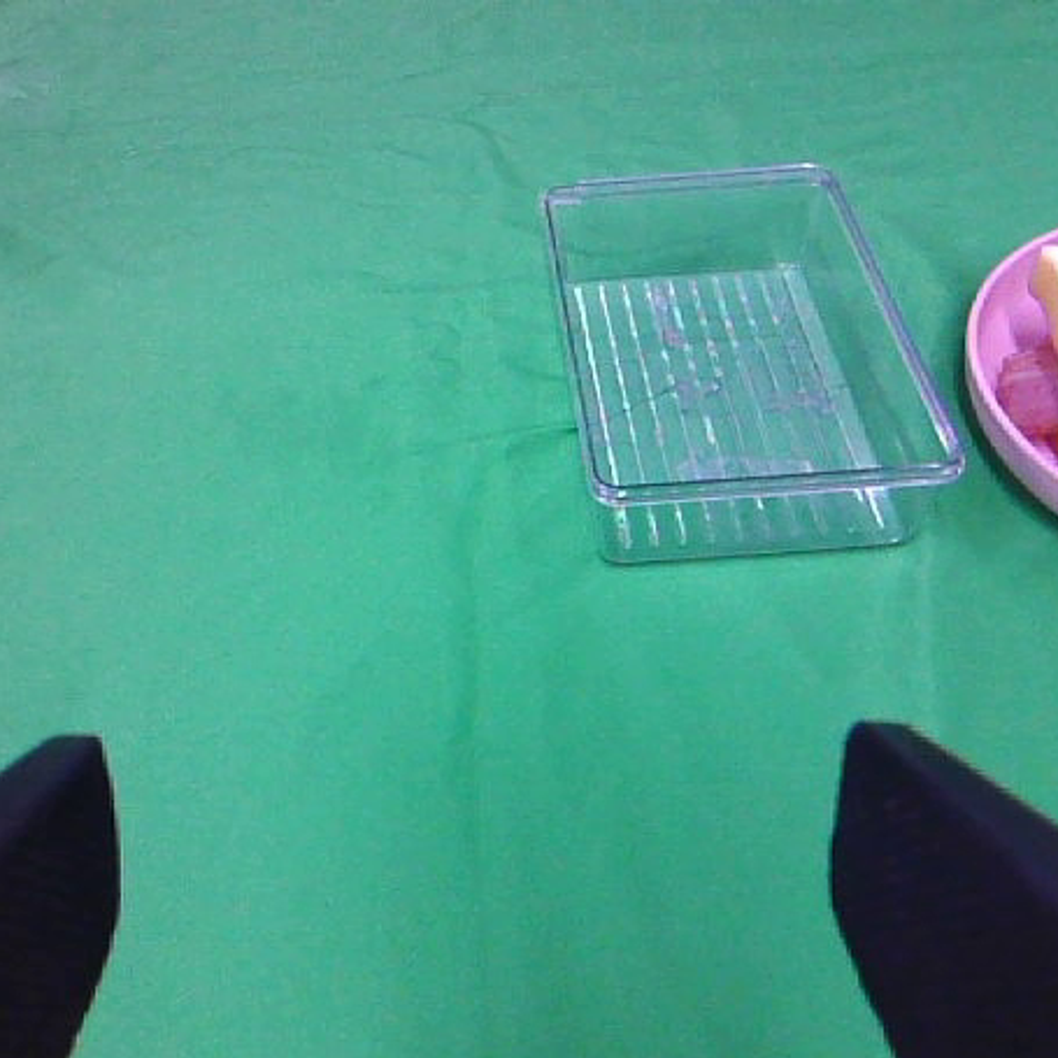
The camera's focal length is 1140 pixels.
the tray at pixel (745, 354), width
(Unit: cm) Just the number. 13.8
